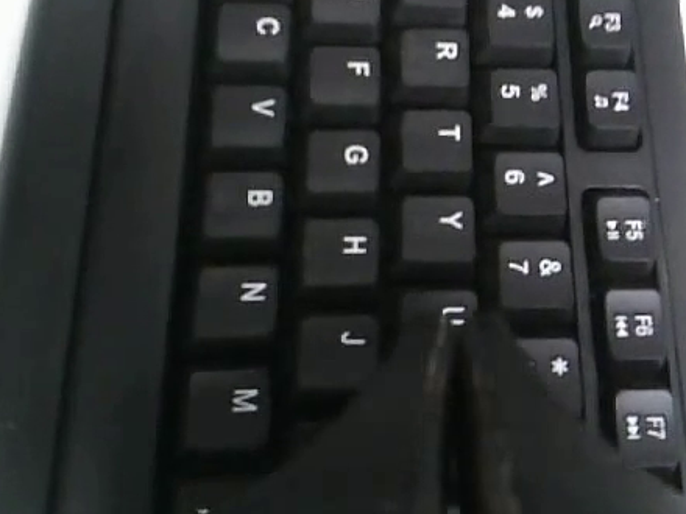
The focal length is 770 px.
Q: Compute the distance from the fingertips to the keyboard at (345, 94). Round it. Don't use digits.
A: Three inches.
